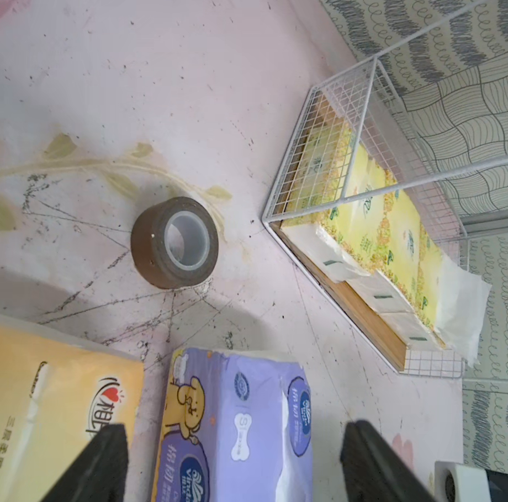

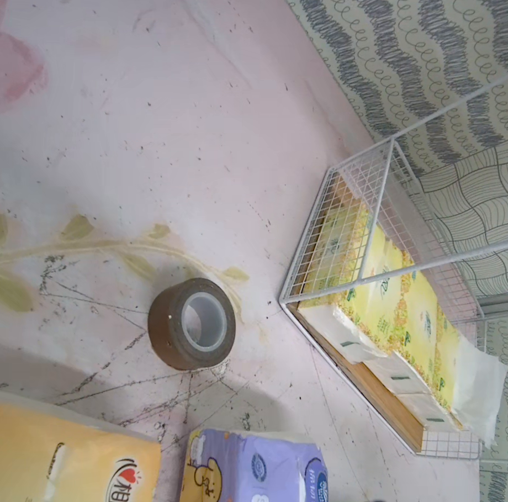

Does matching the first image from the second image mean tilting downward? yes
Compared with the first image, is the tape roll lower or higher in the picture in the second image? lower
